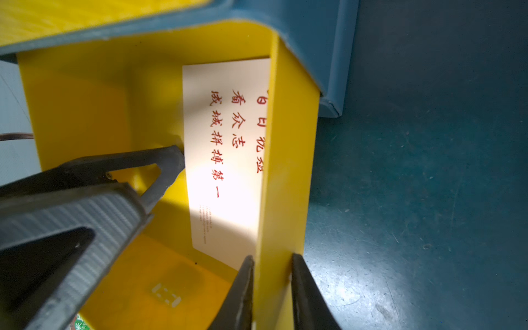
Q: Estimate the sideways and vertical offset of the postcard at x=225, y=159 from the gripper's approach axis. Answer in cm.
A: left 3 cm / up 3 cm
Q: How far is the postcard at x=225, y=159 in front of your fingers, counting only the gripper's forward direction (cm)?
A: 6 cm
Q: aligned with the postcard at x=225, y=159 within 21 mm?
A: nope
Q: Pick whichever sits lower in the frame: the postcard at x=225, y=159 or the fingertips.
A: the fingertips
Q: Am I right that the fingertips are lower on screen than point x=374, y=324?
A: nope
